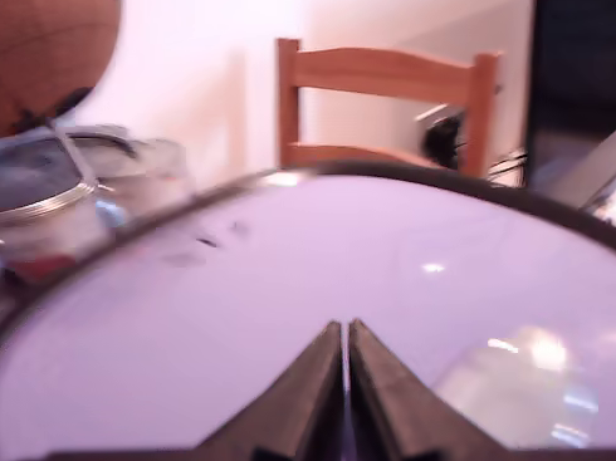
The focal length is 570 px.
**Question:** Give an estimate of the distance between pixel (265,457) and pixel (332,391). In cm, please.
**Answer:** 4.3 centimeters

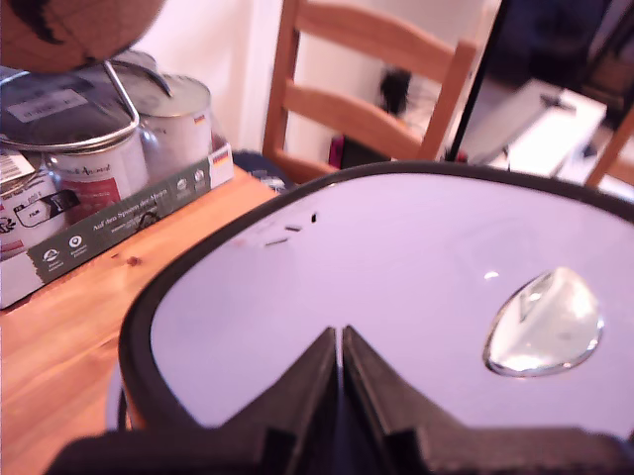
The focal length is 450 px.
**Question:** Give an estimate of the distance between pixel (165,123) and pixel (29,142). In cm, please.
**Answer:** 15.4 centimeters

